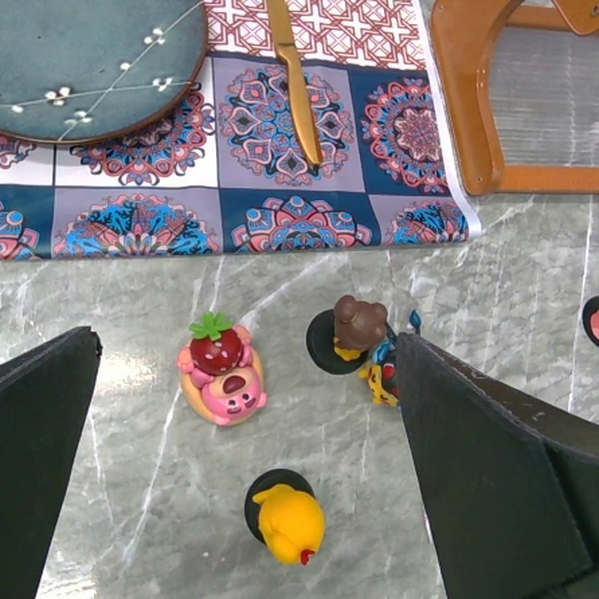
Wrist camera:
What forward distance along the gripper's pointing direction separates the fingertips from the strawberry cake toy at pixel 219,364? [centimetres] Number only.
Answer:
7.6
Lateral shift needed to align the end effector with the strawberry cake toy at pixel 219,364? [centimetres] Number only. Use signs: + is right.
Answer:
-2.3
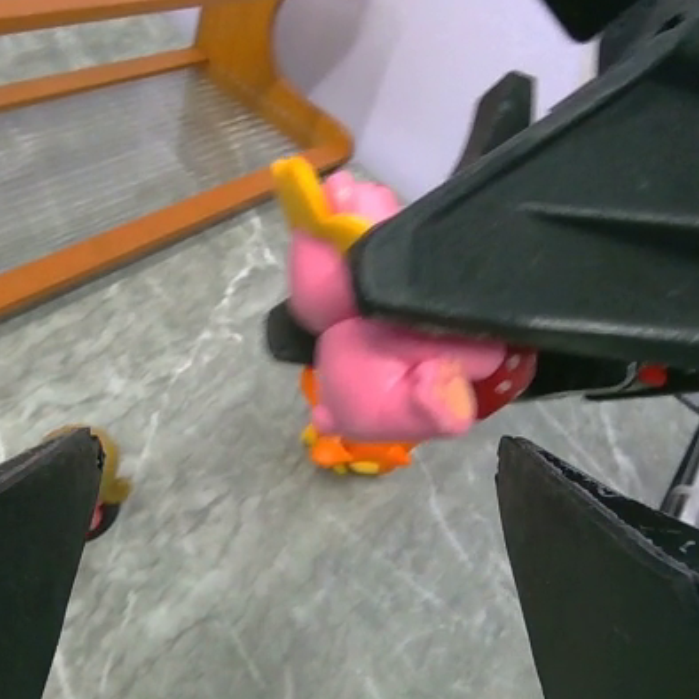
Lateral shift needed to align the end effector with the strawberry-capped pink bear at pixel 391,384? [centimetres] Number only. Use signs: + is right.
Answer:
+1.8
